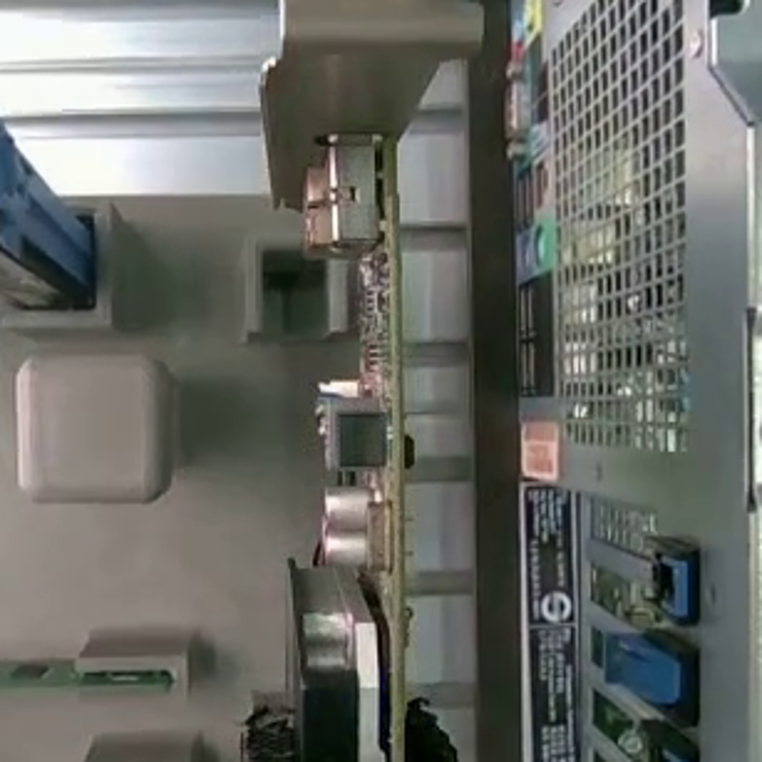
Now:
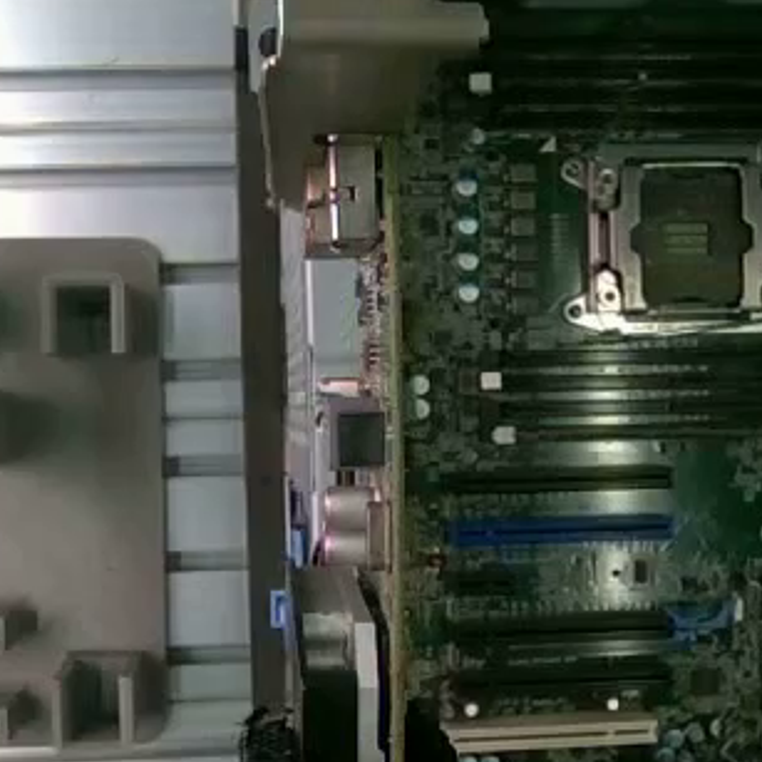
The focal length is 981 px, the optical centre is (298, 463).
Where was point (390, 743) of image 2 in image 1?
on the gripper
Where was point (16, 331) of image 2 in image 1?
[190, 311]
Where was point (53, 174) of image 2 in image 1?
[244, 119]
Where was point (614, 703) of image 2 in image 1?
out of view
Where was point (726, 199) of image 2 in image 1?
out of view
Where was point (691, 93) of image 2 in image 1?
out of view
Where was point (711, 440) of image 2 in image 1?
out of view
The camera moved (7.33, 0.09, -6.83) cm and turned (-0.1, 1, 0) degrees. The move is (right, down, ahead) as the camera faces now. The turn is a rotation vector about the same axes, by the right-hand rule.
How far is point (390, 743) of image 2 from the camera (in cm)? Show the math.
In image 1: it moves with the camera, so can't triangulate
Depth by eye ≈ 13.3 cm
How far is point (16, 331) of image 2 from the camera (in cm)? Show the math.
In image 1: (190, 311)
Lens distortion: small
Without the rotation = (190, 311) rotated by (0.1, -1, 0) degrees = (173, 309)
Parallax in x = 173 - 16 = 157 px
Pixels from centre = 173 - 298 = -125 px
Depth = (focal length * move right - pixels from centre * move ahead) / parallax = (981 * 7.33 - (-125) * (-6.83)) / 157 = (7190.73 - 853.75) / 157 = 6336.98 / 157 = 40.4 cm
